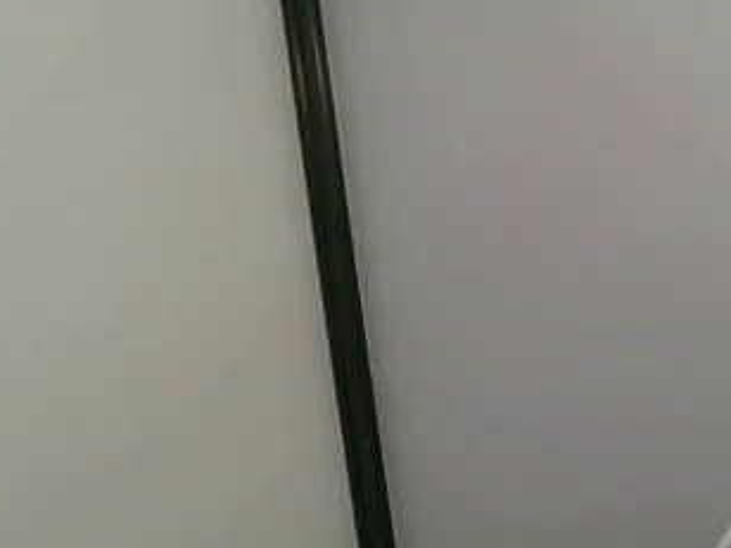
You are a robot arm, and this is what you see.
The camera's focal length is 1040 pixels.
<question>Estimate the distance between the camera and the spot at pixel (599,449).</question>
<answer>Depth: 94.4 centimetres.</answer>
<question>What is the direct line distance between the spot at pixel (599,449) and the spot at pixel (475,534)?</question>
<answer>Straight line: 17.9 centimetres.</answer>
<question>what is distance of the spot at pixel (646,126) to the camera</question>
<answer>Its depth is about 88.7 centimetres.</answer>
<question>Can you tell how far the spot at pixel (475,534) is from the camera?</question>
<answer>About 104.3 centimetres.</answer>
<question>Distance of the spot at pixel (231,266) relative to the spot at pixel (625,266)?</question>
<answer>Estimated: 36.9 centimetres.</answer>
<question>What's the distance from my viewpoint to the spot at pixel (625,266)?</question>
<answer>That's 91.2 centimetres.</answer>
